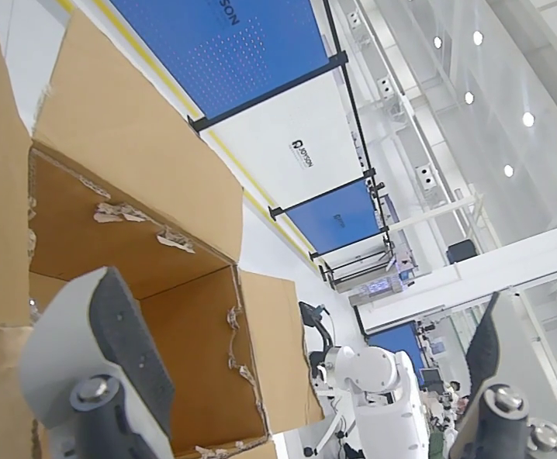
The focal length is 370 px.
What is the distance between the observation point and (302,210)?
3.837 metres

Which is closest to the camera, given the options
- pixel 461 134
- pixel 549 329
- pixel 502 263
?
pixel 502 263

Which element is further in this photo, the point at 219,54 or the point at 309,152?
the point at 309,152

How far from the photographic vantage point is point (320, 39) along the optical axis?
2305 mm

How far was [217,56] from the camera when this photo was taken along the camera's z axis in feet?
7.577

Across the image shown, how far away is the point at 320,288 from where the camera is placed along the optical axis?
15.491ft

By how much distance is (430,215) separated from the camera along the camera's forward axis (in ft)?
20.506

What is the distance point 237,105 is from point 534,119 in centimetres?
526.2

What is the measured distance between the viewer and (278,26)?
2202 millimetres

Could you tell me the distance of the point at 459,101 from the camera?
22.899 feet

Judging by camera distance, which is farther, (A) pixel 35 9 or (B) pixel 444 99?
(B) pixel 444 99

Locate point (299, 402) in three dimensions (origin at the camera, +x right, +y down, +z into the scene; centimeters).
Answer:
(3.0, 25.3, 51.5)

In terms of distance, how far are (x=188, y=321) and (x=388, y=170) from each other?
6735 mm

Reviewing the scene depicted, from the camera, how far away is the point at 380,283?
5.422 m

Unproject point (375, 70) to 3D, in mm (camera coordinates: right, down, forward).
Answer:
(1763, -2883, 6997)

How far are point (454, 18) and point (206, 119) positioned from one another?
19.968ft

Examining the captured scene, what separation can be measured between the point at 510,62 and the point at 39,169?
7238mm
